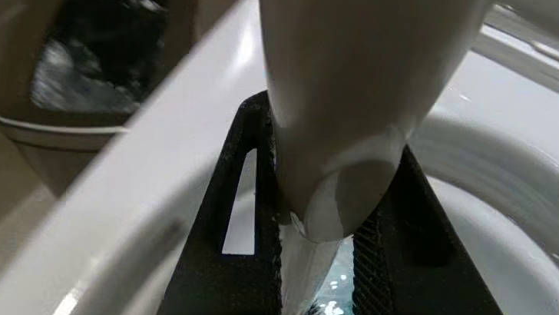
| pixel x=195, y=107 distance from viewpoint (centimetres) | 29.6 |
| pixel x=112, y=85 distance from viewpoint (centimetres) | 54.2 |
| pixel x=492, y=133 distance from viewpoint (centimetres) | 29.4 |
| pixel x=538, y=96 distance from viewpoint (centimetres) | 30.3 |
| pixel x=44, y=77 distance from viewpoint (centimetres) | 47.4 |
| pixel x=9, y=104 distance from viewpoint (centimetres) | 43.8 |
